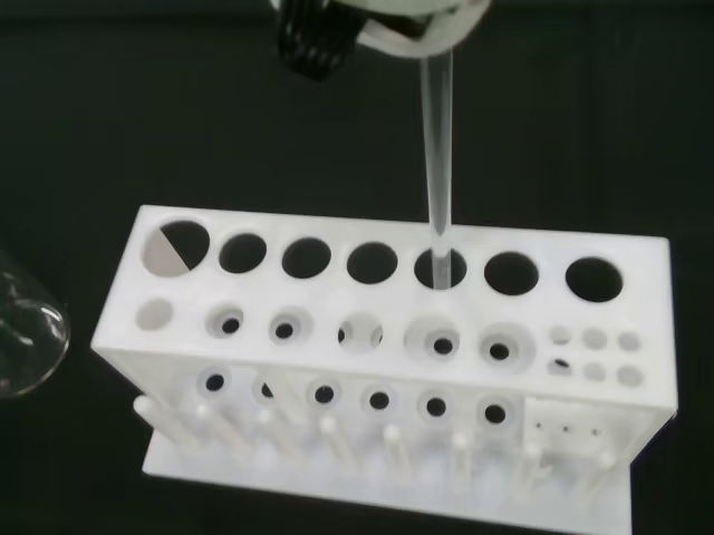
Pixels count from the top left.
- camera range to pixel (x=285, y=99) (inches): 18.0
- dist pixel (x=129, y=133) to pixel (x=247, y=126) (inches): 3.1
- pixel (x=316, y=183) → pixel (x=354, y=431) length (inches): 6.3
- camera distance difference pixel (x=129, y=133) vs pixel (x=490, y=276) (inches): 3.0
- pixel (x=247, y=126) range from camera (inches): 17.7
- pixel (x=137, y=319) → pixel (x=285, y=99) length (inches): 8.7
